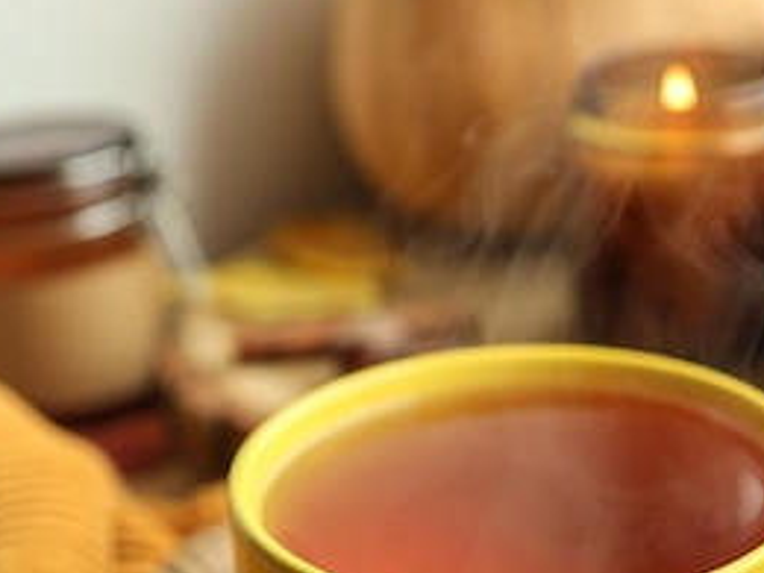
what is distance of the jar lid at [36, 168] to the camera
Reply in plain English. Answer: Close to 78.9 centimeters.
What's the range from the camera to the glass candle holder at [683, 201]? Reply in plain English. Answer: Its depth is about 76.3 centimeters.
